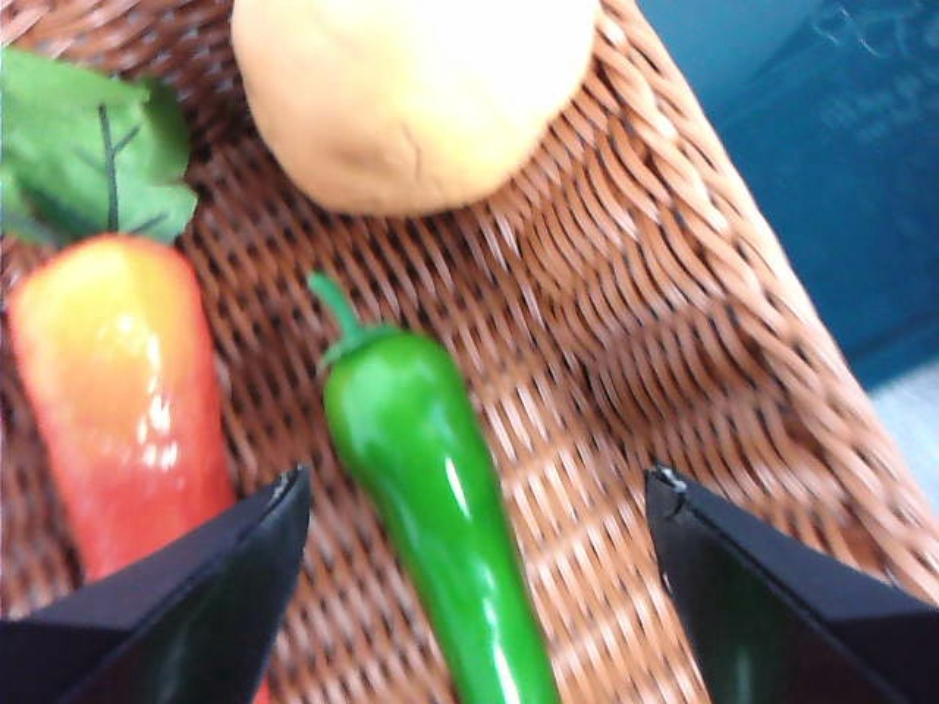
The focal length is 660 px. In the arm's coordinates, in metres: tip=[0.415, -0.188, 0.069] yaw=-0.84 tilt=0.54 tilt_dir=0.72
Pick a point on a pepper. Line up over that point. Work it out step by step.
Pepper: pixel (427, 514)
Spot straight below the gripper: (480, 485)
Error right in the image ≈ -0.012 m
Error up in the image ≈ -0.006 m
Image right, in the arm's axes = (cos(yaw), sin(yaw)) = (cos(-0.84), sin(-0.84)) = (0.667, -0.745)
Image up, in the arm's axes = (-sin(yaw), cos(yaw)) = (0.745, 0.667)
Move = error right * image right + error up * image up = -0.012 * (0.667, -0.745) + (-0.006) * (0.745, 0.667) = (-0.012, 0.005) m
Goal = tip + move = (0.415, -0.188) + (-0.012, 0.005) = (0.403, -0.183) m
Length of the move = sqrt((-0.012)^2 + 0.005^2) = 0.013 m
Lined up to begin with (within 0.02 m)? 0.013 < 0.02, so yes
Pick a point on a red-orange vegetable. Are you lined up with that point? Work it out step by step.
Red-orange vegetable: pixel (119, 398)
Spot straight below the gripper: (480, 485)
Error right in the image ≈ -0.075 m
Error up in the image ≈ 0.019 m
Image right, in the arm's axes = (cos(yaw), sin(yaw)) = (cos(-0.84), sin(-0.84)) = (0.667, -0.745)
Image up, in the arm's axes = (-sin(yaw), cos(yaw)) = (0.745, 0.667)
Move = error right * image right + error up * image up = -0.075 * (0.667, -0.745) + 0.019 * (0.745, 0.667) = (-0.036, 0.069) m
Goal = tip + move = (0.415, -0.188) + (-0.036, 0.069) = (0.379, -0.119) m
Length of the move = sqrt((-0.036)^2 + 0.069^2) = 0.078 m
Lined up (within 0.02 m)? 0.078 >= 0.02, so no
